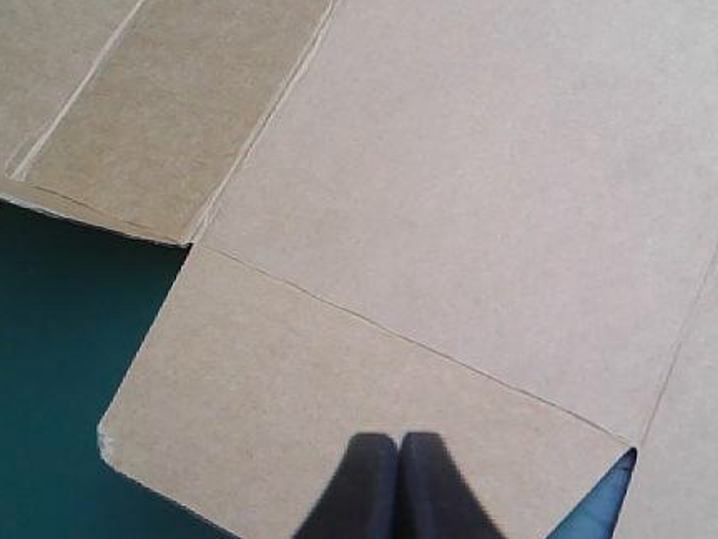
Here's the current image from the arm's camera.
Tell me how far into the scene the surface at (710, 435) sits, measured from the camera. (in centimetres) 25.8 cm
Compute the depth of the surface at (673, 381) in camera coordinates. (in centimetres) 26.3 cm
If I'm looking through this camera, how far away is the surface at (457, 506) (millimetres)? 95 mm
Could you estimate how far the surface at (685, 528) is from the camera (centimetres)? 25.2 cm
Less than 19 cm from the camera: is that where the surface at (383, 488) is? Yep
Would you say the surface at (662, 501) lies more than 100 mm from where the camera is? Yep
